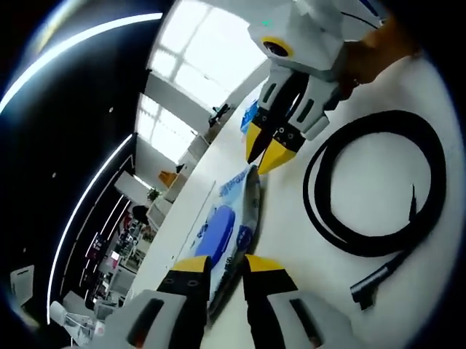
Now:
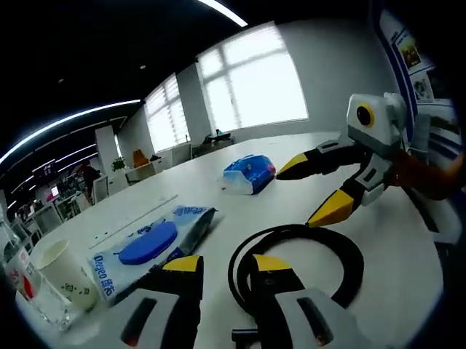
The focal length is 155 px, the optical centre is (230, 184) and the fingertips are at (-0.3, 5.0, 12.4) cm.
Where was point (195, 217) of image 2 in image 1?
[241, 185]
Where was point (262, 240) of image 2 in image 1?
[322, 161]
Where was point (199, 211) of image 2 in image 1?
[242, 178]
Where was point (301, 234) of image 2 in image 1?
[356, 132]
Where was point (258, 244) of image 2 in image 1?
[322, 167]
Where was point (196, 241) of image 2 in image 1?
[257, 206]
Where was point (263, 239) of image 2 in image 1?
[323, 160]
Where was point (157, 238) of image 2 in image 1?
[218, 229]
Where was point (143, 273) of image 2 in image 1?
[221, 274]
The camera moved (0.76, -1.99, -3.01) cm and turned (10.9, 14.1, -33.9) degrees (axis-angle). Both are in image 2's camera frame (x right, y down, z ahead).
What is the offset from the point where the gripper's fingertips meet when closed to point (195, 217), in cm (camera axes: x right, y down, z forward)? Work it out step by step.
Same point in image 1: (241, 185)
Lens distortion: small
With the camera's turn undone = (241, 185) rotated by (-10.9, -14.1, 33.9) degrees = (193, 208)
Shift in y = 208 − 217 = -9 px, too small to triangulate
Estimated depth ≈ 23.7 cm
Right of the camera ≈ -5.6 cm
Down from the camera ≈ 5.2 cm
From the fingertips = (right, down, depth) − fingertips = (-5.6, 5.2, 23.7) − (-0.3, 5.0, 12.4) = (-5.3, 0.2, 11.3) cm
Would the fingertips close on that exact spot? no
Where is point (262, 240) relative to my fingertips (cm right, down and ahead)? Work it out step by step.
Same point in image 1: (322, 161)
Lens distortion: large, but it mostly cancels out here
With the camera's turn undone = (322, 161) rotated by (-10.9, -14.1, 33.9) degrees = (269, 230)
Shift in y = 230 − 240 = -10 px
Pixels from centre = 230 − 184 = 46 px
Depth = (focal length × move down − pixels from centre × move ahead) / shift = (155 × (-1.99) − 46 × (-3.01)) / (-10) = (-308.45 − (-138.46)) / (-10) = -169.99 / (-10) = 17.0 cm
Right of the camera ≈ 3.7 cm
Down from the camera ≈ 6.5 cm
From the fingertips = (right, down, depth) − fingertips = (3.7, 6.5, 17.0) − (-0.3, 5.0, 12.4) = (4.0, 1.5, 4.6) cm
Would the fingertips close on that exact spot? no
